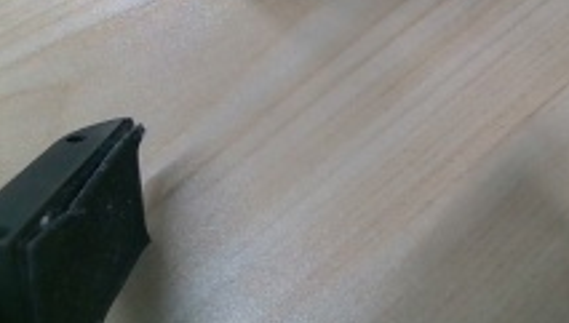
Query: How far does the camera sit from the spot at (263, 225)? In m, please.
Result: 0.106 meters, roughly.
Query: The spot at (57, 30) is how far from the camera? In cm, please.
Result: Approximately 12.4 centimeters.
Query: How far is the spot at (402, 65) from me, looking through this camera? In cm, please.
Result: 11.9 centimeters from the camera.
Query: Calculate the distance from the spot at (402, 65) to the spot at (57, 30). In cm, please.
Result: 7.4 centimeters or so.
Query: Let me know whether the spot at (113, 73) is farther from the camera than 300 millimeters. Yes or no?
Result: No.
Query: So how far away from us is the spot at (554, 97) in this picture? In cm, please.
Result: About 11.5 centimeters.
